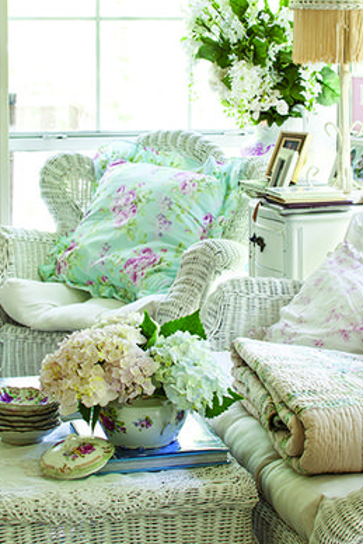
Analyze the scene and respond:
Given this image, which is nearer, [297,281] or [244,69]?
[297,281]

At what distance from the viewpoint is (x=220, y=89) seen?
4491mm

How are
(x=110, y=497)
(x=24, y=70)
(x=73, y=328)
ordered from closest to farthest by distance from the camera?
(x=110, y=497) → (x=73, y=328) → (x=24, y=70)

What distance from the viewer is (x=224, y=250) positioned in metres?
3.55

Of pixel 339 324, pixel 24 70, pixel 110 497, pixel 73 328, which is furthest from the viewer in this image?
pixel 24 70

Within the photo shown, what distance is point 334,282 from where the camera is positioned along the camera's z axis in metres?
3.29

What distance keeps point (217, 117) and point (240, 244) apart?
3.38ft

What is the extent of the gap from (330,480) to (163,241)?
64.4 inches

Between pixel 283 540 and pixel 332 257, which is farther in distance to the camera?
pixel 332 257

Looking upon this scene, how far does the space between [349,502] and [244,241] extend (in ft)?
6.35

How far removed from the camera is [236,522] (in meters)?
2.46

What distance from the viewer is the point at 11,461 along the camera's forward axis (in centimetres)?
251

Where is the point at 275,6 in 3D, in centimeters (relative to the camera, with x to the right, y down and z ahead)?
(37, -105, 492)

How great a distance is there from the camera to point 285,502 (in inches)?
99.4

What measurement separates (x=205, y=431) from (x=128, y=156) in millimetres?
1937

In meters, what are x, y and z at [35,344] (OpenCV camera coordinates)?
(-0.47, 0.23, 4.00)

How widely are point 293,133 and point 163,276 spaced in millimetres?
665

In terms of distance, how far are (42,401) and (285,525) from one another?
56 cm

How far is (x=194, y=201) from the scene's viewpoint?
161 inches

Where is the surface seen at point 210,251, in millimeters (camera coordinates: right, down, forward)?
(84, -58, 3563)

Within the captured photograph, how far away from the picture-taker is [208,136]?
16.4ft

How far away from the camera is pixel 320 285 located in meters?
3.33

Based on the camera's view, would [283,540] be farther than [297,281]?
No
